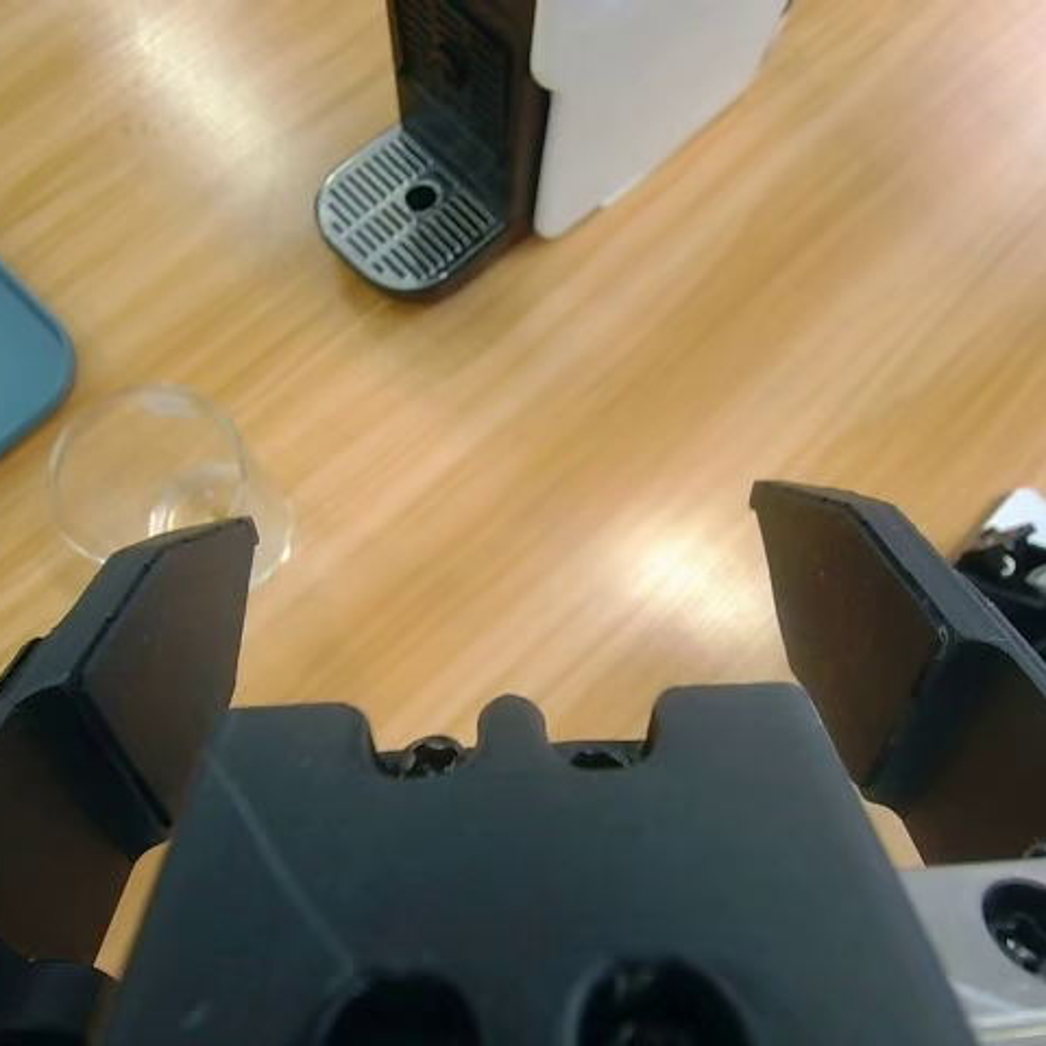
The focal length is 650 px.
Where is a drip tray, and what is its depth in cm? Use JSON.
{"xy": [397, 212], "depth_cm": 32.6}
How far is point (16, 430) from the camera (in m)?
0.31
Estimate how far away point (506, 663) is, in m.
0.31
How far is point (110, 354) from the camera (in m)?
0.33
